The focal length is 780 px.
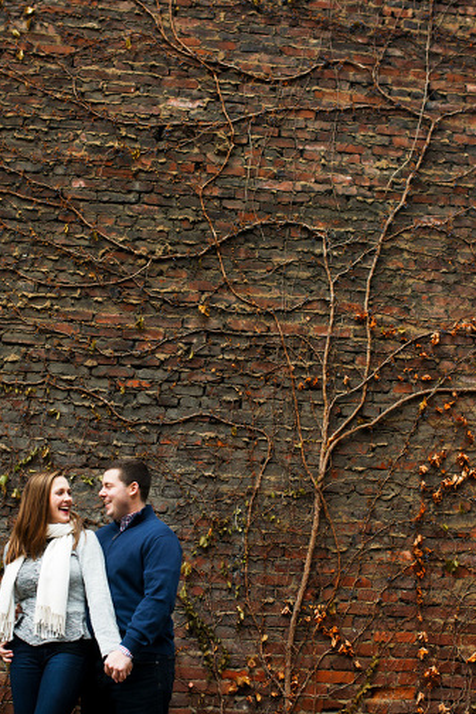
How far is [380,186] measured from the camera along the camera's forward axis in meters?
4.89

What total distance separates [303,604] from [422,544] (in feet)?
2.47

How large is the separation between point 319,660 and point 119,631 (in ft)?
4.69

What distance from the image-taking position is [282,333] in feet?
15.1

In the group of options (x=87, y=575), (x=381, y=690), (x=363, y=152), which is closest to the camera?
(x=87, y=575)

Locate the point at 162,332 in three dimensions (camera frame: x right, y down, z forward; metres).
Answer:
(-0.44, -0.14, 4.51)

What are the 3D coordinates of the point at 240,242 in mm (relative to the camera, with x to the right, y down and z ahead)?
(11, -671, 4687)

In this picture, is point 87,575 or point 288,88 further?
point 288,88

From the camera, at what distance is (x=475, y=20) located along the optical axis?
204 inches

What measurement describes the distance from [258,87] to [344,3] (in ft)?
2.71

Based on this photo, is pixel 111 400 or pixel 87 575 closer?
pixel 87 575

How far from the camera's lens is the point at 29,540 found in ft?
10.8

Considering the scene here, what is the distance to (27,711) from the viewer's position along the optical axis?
121 inches

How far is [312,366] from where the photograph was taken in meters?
4.58

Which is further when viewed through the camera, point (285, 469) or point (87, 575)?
point (285, 469)

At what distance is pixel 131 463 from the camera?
3.40m

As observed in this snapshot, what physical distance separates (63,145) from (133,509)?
2406 mm

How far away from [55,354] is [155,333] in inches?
22.6

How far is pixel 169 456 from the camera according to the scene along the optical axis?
4.35m

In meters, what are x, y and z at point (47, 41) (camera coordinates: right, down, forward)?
(-1.15, -1.90, 4.81)

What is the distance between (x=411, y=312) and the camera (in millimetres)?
4739

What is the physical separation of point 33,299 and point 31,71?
141cm

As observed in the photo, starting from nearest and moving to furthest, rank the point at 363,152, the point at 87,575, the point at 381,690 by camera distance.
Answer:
the point at 87,575 → the point at 381,690 → the point at 363,152
